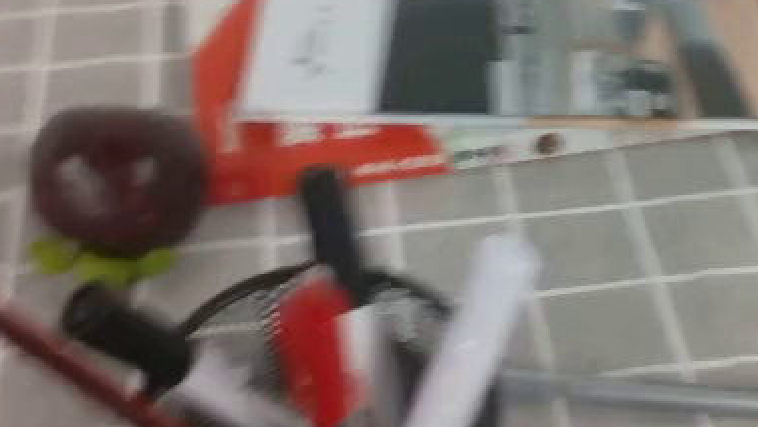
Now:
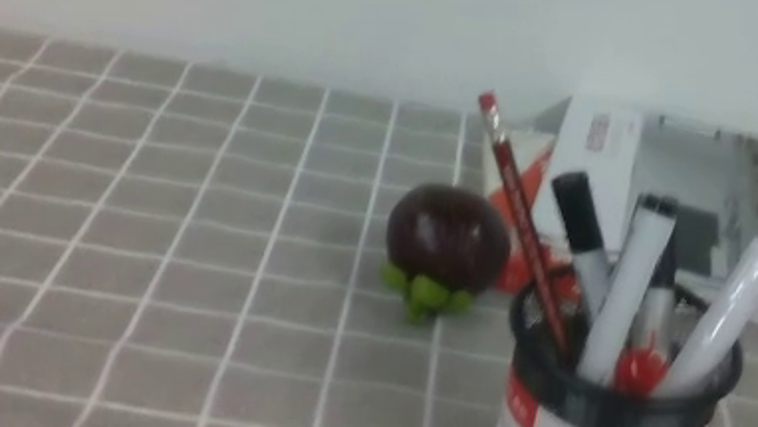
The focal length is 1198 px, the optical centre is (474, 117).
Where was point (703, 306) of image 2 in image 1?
[435, 315]
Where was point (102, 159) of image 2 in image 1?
out of view
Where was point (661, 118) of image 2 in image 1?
out of view
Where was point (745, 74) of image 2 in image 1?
out of view
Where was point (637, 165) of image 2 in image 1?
out of view
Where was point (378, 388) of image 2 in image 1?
out of view
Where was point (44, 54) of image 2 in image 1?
out of view
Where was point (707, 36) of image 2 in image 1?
out of view
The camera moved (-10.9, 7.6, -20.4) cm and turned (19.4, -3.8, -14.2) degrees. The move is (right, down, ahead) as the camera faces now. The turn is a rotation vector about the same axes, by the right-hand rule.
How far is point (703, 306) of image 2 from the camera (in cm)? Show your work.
In image 1: (435, 315)
Lens distortion: small
Without the rotation = (435, 315) rotated by (-19.4, 3.8, 14.2) degrees = (407, 762)
Disparity in y = 762 - 306 = 456 px
Pixels from centre = 762 - 117 = 645 px
Depth = (focal length * move down - pixels from centre * move ahead) / disparity = (1198 * 7.6 - 645 * (-20.4)) / 456 = (9104.8 - (-13158)) / 456 = 22262.8 / 456 = 48.8 cm
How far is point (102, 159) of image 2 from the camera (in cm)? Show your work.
In image 1: out of view, so can't triangulate
Depth ~ 71.7 cm
